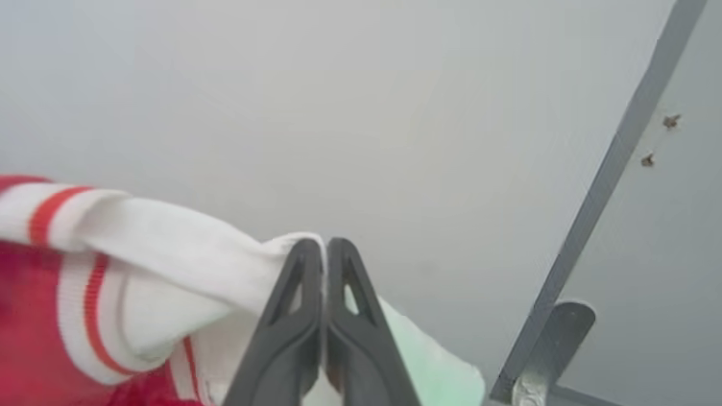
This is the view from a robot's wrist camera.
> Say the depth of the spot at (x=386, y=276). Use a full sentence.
The distance between the camera and the spot at (x=386, y=276) comes out to 18.5 inches.
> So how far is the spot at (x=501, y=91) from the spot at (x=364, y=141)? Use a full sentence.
Between the spot at (x=501, y=91) and the spot at (x=364, y=141), the distance is 4.3 inches.
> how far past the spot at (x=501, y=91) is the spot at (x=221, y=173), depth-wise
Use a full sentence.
Taking the spot at (x=501, y=91) as the reference, the spot at (x=221, y=173) is farther away by 2.7 inches.
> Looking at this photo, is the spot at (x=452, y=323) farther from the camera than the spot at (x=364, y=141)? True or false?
true
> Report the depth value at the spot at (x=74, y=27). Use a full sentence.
The distance from the camera to the spot at (x=74, y=27) is 14.6 inches.
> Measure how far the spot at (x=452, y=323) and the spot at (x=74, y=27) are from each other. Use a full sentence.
From the spot at (x=452, y=323) to the spot at (x=74, y=27) it is 17.5 inches.
